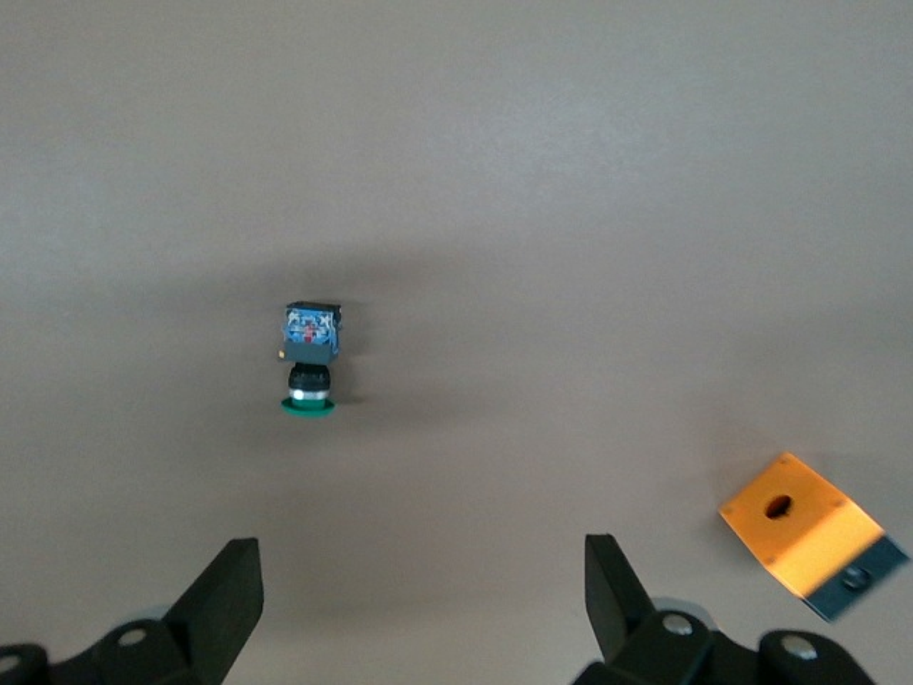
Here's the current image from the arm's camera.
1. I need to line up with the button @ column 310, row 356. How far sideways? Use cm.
I'd say 9 centimeters to the left.
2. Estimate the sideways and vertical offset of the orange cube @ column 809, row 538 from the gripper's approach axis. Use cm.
Move the gripper 24 centimeters to the right and 9 centimeters down.
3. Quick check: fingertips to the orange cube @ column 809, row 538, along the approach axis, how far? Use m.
0.18 meters.
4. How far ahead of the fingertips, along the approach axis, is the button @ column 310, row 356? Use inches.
It's 9 inches.
